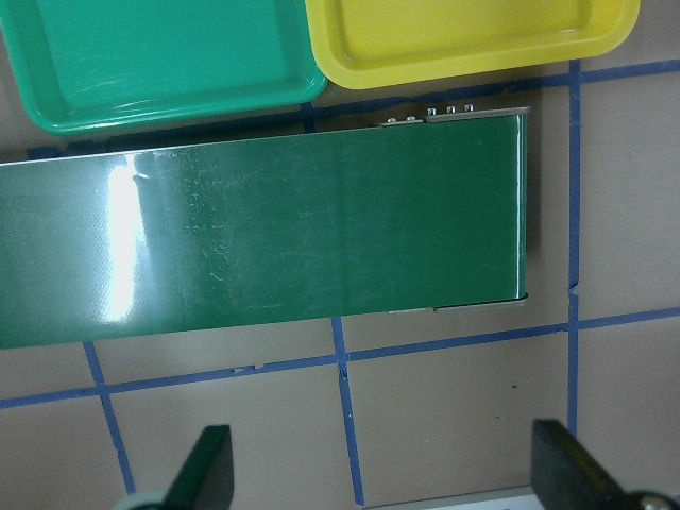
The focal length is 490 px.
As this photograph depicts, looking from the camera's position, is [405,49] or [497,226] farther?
[405,49]

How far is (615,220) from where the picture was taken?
470 millimetres

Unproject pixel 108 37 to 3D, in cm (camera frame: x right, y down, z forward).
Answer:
(-19.4, -18.1, 41.0)

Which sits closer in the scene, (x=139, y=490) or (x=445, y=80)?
(x=445, y=80)

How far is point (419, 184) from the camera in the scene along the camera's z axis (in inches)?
15.08

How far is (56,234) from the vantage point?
38.6 cm

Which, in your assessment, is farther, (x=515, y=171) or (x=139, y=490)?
(x=139, y=490)

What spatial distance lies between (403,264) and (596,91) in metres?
0.234

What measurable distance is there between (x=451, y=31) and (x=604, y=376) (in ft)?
1.247

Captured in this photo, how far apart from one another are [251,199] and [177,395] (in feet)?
0.808

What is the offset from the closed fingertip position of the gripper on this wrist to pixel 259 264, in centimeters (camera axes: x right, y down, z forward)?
(-7.8, -5.0, 23.7)

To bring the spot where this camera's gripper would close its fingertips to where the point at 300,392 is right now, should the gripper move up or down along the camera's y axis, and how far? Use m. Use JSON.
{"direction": "down", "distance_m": 0.085}

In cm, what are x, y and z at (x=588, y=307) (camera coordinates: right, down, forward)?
(24.6, 5.3, 49.5)

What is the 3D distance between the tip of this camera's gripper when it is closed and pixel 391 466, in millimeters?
422

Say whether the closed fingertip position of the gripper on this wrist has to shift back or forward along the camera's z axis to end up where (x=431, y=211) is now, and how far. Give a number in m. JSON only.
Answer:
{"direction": "forward", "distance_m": 0.229}

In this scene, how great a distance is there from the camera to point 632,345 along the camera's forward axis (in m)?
0.509

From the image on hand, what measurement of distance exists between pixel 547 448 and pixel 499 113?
29.2cm

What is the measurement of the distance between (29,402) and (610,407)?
61.1 centimetres

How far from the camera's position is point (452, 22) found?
0.414 meters

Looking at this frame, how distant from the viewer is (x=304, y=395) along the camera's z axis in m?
0.512

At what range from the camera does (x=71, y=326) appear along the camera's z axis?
0.407m

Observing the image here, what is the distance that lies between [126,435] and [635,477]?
566mm

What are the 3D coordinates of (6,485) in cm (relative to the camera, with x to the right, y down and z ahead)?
(-36.6, 25.1, 53.4)

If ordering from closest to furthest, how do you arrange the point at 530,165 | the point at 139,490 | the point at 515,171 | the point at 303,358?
the point at 515,171 → the point at 530,165 → the point at 303,358 → the point at 139,490

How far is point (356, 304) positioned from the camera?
1.339 ft

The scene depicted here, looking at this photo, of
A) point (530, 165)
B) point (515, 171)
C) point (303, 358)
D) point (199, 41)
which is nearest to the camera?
point (515, 171)

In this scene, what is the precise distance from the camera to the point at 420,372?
1.669 feet
